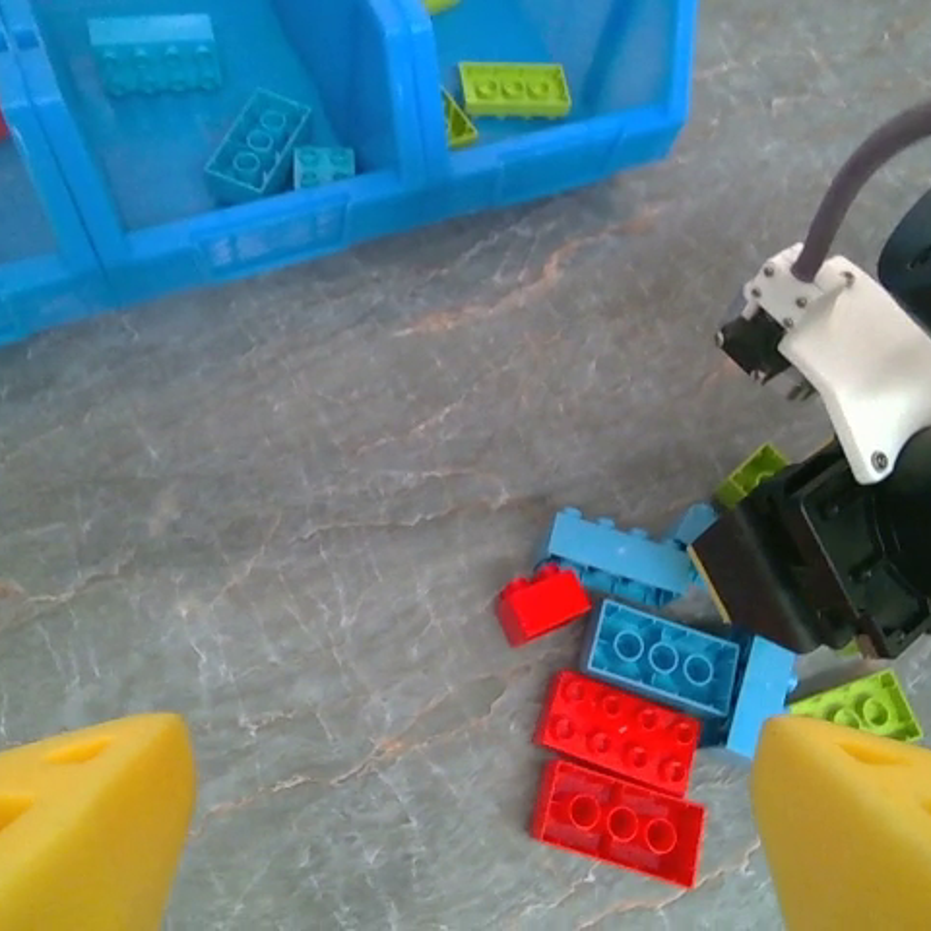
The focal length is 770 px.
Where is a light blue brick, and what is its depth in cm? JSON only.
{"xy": [146, 53], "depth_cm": 40.1}
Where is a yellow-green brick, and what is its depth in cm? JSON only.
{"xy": [530, 92], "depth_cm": 45.1}
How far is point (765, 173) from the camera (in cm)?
47.6
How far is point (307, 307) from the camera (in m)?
0.393
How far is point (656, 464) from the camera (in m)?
0.388
